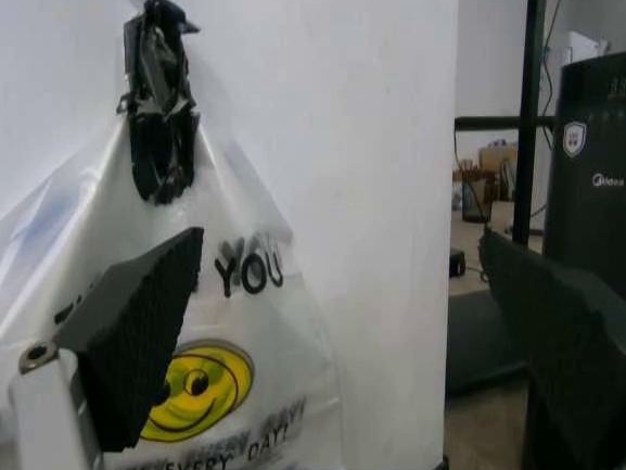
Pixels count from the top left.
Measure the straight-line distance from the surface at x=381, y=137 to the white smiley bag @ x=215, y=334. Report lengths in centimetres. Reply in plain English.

The direct distance between the surface at x=381, y=137 and the white smiley bag @ x=215, y=334 works out to 30.9cm.

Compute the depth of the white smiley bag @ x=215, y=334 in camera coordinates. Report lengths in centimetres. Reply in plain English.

Relative to the camera, the white smiley bag @ x=215, y=334 sits at a depth of 34.1cm.

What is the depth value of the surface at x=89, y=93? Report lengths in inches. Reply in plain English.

Measured from the camera, the surface at x=89, y=93 is 11.1in away.

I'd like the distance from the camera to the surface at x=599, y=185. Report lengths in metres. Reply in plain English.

From the lens, the surface at x=599, y=185 is about 0.590m away.

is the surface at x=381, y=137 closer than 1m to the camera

yes

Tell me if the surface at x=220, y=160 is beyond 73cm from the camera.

no

